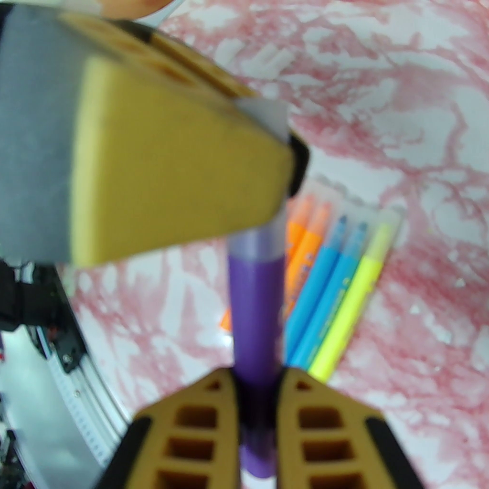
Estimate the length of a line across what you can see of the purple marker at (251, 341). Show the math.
Real size ≈ 1.3 cm
Edges: (233, 341), (282, 342)
Size in pixels = √((282 - 233)² + (342 - 341)²) = 49 px
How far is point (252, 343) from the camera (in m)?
0.08
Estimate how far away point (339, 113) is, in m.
0.25
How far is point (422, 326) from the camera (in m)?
0.19
